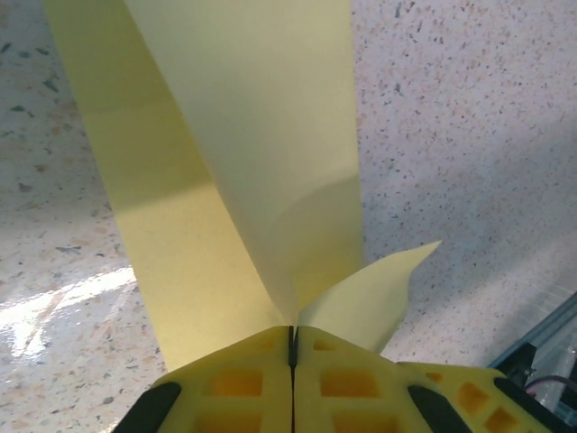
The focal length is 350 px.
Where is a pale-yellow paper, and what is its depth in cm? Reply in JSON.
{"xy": [253, 78], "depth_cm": 12.6}
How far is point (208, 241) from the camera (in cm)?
13.6
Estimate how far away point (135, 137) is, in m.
0.11
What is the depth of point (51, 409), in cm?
12.5
